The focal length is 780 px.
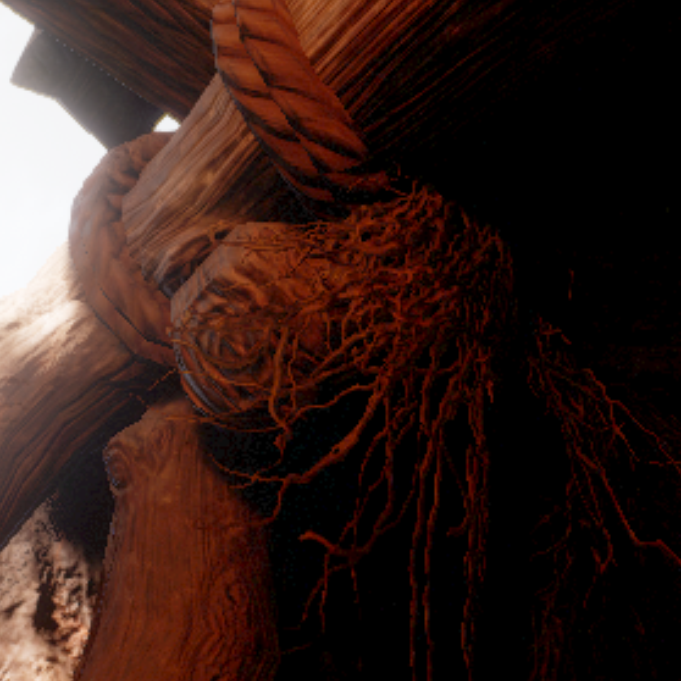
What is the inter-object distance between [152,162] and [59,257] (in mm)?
339

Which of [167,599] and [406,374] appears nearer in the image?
[406,374]

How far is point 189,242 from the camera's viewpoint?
1358 mm

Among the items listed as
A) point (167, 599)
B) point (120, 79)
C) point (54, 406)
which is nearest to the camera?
point (167, 599)

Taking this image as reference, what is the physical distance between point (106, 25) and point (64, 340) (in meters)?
0.64

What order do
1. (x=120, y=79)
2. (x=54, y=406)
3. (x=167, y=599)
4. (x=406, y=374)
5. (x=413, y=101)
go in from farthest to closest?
(x=120, y=79) > (x=54, y=406) > (x=167, y=599) > (x=413, y=101) > (x=406, y=374)

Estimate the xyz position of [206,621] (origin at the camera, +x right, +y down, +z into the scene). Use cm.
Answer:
(-24, 48, 135)

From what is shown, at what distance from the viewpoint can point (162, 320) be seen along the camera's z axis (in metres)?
1.48

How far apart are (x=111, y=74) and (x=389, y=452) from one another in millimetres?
1148

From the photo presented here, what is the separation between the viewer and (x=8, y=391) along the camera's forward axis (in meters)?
1.44

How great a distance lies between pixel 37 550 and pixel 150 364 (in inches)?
24.6

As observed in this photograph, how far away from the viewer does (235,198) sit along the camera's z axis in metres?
1.32

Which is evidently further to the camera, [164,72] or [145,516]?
[164,72]

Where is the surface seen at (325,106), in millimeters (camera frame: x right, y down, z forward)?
(-27, -341, 1119)

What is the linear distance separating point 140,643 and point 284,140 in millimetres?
870

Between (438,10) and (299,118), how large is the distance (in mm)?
242

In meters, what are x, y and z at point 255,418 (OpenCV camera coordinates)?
(-0.15, 0.13, 1.32)

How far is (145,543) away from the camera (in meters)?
1.43

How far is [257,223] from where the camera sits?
1319 mm

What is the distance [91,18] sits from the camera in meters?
1.50

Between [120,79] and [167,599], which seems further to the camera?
[120,79]

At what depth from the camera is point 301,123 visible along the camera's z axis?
3.69ft

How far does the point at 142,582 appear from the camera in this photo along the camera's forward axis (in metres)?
1.39
